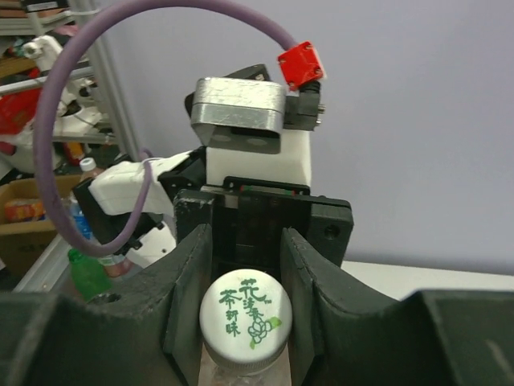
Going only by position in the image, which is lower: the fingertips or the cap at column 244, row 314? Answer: the cap at column 244, row 314
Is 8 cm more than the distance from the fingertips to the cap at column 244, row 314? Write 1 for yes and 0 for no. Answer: 1
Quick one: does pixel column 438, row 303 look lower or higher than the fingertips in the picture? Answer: lower
